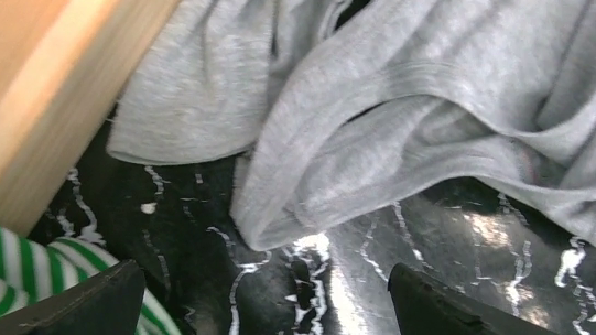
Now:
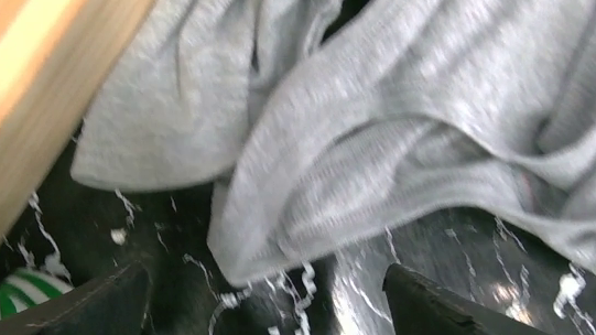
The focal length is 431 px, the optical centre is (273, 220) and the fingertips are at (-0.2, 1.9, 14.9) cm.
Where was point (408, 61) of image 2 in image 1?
[414, 44]
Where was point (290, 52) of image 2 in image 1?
[306, 40]
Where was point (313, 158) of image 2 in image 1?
[327, 135]
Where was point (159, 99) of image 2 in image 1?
[186, 83]
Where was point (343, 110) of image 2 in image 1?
[354, 90]
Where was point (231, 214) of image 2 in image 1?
[253, 181]
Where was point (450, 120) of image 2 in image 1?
[453, 99]
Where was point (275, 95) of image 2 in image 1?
[293, 75]
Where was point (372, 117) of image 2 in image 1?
[382, 96]
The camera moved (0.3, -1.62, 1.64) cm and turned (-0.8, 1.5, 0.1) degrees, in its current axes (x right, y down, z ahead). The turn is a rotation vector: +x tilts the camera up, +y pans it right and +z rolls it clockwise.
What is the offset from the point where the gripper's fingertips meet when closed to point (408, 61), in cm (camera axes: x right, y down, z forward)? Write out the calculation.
Match in image 1: (414, 44)
Lens distortion: small
Corrected for the turn = (414, 44) rotated by (0.8, -1.5, -0.1) degrees = (402, 38)
Disparity in y = 38 − 61 = -23 px
Pixels from centre = 38 − 220 = -182 px
Depth = (focal length × move down − pixels from centre × move ahead) ÷ disparity = (431 × (-1.62) − (-182) × 1.64) ÷ (-23) = (-698.22 − (-298.48)) ÷ (-23) = -399.74 ÷ (-23) = 17.4 cm
Right of the camera = (x − centre x) × depth ÷ focal length = (408 − 273) × 17.4 ÷ 431 = 5.5 cm
Down from the camera = (y − centre y) × depth ÷ focal length = (61 − 220) × 17.4 ÷ 431 = -6.4 cm
Offset = (right, down, depth) − fingertips = (5.5, -6.4, 17.4) − (-0.2, 1.9, 14.9) = (5.7, -8.3, 2.5) cm
Between the fingers? no
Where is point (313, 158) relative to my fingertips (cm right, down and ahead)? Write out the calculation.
Match in image 1: (327, 135)
Lens distortion: small
Corrected for the turn = (327, 135) rotated by (0.8, -1.5, -0.1) degrees = (316, 129)
Disparity in y = 129 − 158 = -29 px
Pixels from centre = 129 − 220 = -91 px
Depth = (focal length × move down − pixels from centre × move ahead) ÷ disparity = (431 × (-1.62) − (-91) × 1.64) ÷ (-29) = (-698.22 − (-149.24)) ÷ (-29) = -548.98 ÷ (-29) = 18.9 cm
Right of the camera = (x − centre x) × depth ÷ focal length = (313 − 273) × 18.9 ÷ 431 = 1.8 cm
Down from the camera = (y − centre y) × depth ÷ focal length = (158 − 220) × 18.9 ÷ 431 = -2.7 cm
Offset = (right, down, depth) − fingertips = (1.8, -2.7, 18.9) − (-0.2, 1.9, 14.9) = (2.0, -4.6, 4.0) cm
Between the fingers? no
